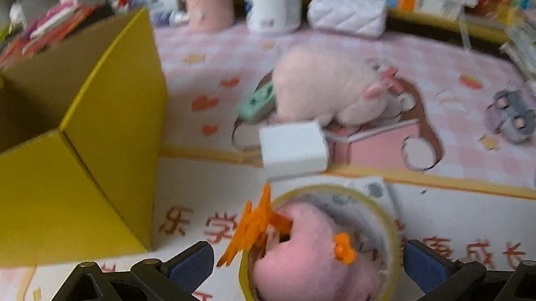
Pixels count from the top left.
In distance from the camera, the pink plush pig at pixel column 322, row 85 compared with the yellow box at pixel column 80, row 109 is farther.
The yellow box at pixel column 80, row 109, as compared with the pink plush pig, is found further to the left in the image.
